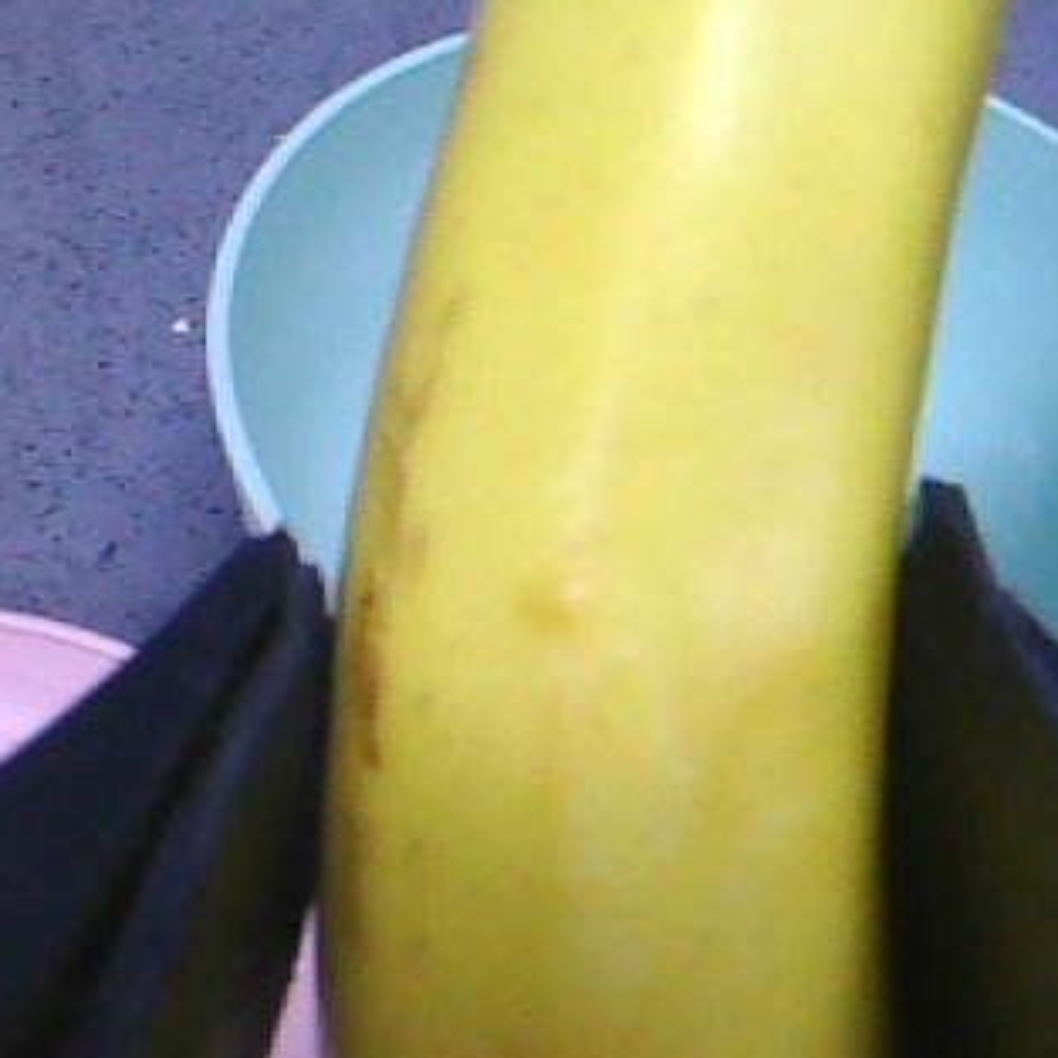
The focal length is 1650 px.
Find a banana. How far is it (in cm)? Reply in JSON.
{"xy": [627, 529], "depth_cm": 10.0}
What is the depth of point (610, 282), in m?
0.102
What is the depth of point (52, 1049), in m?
0.069
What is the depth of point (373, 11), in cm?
51.2
